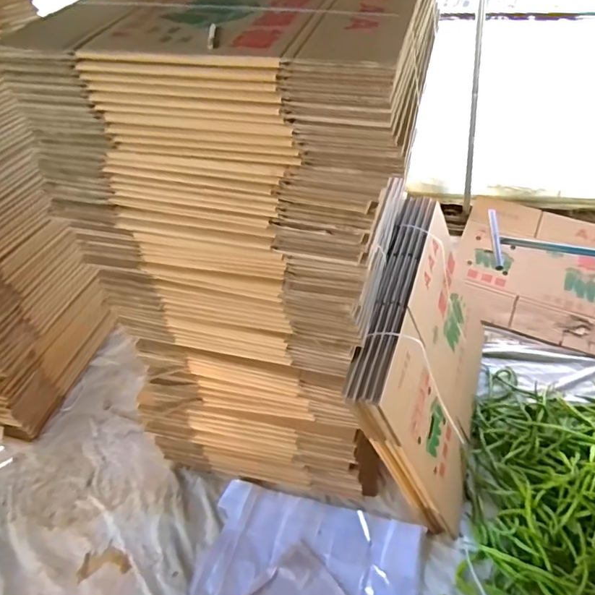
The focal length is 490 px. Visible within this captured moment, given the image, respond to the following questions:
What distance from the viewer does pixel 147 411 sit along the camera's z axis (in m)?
1.37

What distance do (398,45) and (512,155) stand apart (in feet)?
4.68

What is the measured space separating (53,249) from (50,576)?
87.7 cm

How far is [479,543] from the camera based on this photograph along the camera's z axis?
1.30 m

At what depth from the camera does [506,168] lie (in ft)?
6.29

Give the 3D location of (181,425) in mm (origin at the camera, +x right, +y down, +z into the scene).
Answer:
(-312, 344, 1390)

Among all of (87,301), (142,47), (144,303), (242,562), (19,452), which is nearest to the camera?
(142,47)

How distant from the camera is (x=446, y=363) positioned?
4.638 feet

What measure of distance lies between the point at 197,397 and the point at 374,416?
50.4 cm

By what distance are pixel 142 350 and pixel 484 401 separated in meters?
1.06

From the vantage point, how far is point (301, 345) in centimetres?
109.9

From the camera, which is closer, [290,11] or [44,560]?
[290,11]

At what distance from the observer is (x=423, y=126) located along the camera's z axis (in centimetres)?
188.0

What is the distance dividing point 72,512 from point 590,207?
2134 millimetres

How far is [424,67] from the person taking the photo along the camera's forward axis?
0.87 meters

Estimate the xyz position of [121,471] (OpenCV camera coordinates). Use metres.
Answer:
(-0.512, 0.504, 1.519)

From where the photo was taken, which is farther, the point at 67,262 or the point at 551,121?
the point at 551,121

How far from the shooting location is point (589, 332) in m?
1.66

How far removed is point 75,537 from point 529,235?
1836 mm

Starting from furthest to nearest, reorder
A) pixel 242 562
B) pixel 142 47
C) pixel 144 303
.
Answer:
pixel 242 562 > pixel 144 303 > pixel 142 47

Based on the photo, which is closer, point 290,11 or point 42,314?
point 290,11

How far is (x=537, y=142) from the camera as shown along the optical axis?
1836 millimetres

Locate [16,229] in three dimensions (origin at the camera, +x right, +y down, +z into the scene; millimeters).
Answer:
(-772, -192, 1408)
